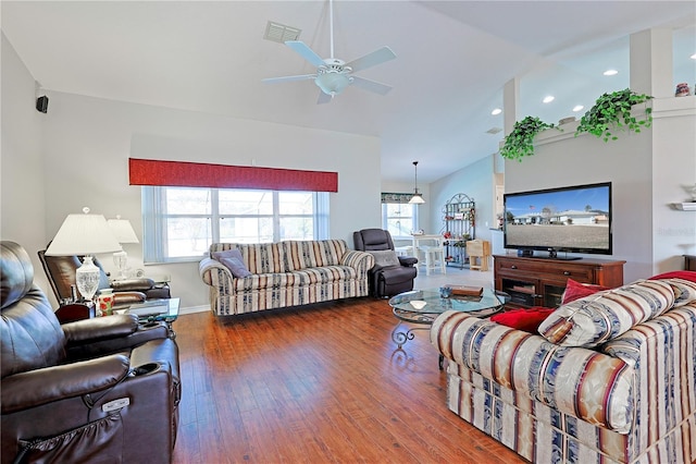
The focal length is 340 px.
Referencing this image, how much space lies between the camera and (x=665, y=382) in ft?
4.70

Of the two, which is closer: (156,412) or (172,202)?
(156,412)

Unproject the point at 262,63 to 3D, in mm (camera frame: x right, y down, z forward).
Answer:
(-928, -1827, 3654)

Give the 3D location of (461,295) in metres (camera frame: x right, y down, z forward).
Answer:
(1.11, 0.62, 3.29)

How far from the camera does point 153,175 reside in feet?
13.8

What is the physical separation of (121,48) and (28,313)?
2710 millimetres

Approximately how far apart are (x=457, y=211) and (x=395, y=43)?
21.0 ft

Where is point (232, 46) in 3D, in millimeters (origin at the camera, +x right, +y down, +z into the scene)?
(-1146, -1835, 3326)

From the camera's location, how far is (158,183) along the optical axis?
4.24 metres

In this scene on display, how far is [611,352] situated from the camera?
4.33 feet

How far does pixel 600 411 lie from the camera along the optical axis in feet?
4.05

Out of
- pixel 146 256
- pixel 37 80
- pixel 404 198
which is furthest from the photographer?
pixel 404 198

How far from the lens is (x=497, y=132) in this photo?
658cm

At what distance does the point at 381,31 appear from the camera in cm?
337

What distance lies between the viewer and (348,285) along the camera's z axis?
4727 millimetres

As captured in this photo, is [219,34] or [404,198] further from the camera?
[404,198]

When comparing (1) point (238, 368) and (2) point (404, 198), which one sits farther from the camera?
(2) point (404, 198)

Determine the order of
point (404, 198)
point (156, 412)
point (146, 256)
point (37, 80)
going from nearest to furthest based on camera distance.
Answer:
point (156, 412)
point (37, 80)
point (146, 256)
point (404, 198)

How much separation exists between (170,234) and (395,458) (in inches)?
157

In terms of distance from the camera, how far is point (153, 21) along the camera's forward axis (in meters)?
2.90

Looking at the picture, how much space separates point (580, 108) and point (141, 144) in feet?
21.6

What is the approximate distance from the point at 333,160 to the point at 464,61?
2.39 m

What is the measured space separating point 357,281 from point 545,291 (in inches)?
92.5
